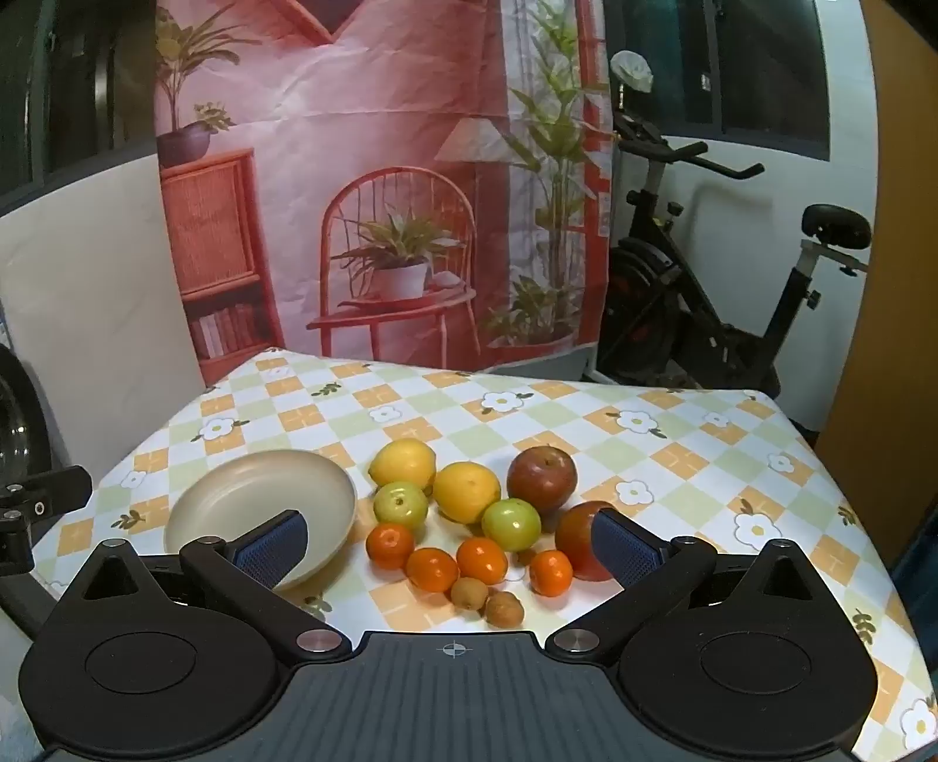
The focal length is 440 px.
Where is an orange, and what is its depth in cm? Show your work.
Location: (480, 559)
Edges: (457, 550), (507, 568)
Apparent span = √((507 - 457)² + (568 - 550)²) = 53 px
Real span ≈ 4.2 cm
Depth = focal length · real span / apparent span = 440 · 4.2 / 53 = 34.9 cm
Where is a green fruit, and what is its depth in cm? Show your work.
Location: (509, 522)
Edges: (497, 543), (528, 502)
Apparent span = √((528 - 497)² + (543 - 502)²) = 51 px
Real span ≈ 4.2 cm
Depth = focal length · real span / apparent span = 440 · 4.2 / 51 = 36.2 cm
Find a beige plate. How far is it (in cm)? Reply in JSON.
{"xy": [242, 493], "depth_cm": 42.5}
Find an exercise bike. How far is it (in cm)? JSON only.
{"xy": [659, 318], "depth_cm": 129.9}
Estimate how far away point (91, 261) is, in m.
0.866
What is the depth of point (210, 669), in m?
0.045
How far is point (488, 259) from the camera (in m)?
1.139
